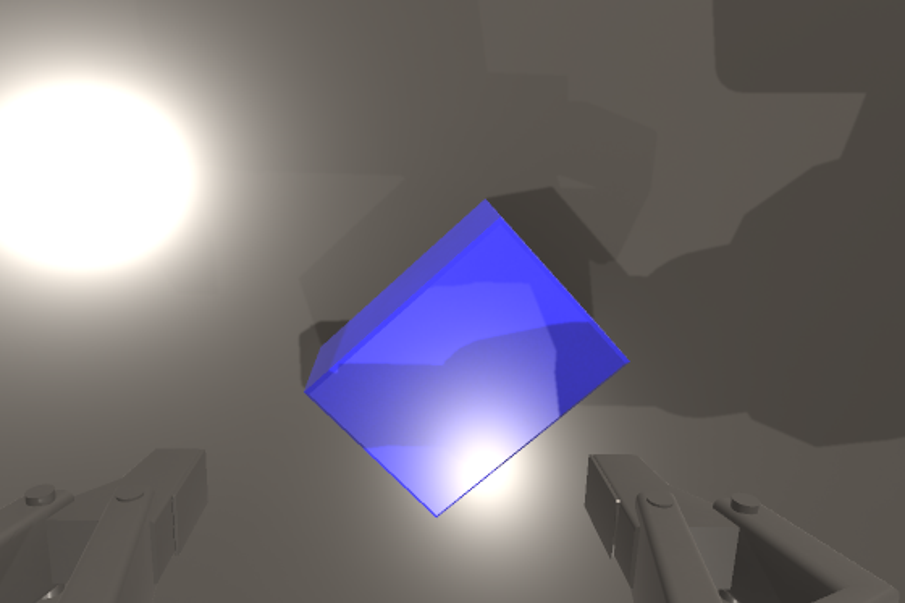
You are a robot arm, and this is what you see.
In the image from the wrist camera, what shift lines the gripper up on the block, in cm? A rough figure will do. Use a full sentence.
The gripper is lined up with the block once it moves 1 centimeter to the right and 2 centimeters up.

How far is the point at (173,413) displaced sideways from the gripper fingers, in cm? A rough figure will do. Use a full sentence.
Centering the tool tip on the point at (173,413) calls for a sideways translation of 6 centimeters to the left.

how far left-right is the point at (894,560) relative to the hand
Give it in cm. A rough figure will do. Use a full sentence.
Measured sideways from the fingers, the position of the point at (894,560) is 15 centimeters to the right.

For alignment with the point at (461,215), how should the TCP move sideways and vertically in the tool frame, in cm? A rough figure will do. Use a full sentence.
Pointing the fingers straight at the point at (461,215) calls for a shift of 2 centimeters to the right and 5 centimeters up.

From the camera's perspective on the wrist, up or down to point at the point at (894,560)? Use a full sentence.
Judging by the wrist camera, the tool tip reaches alignment with the point at (894,560) by moving down.

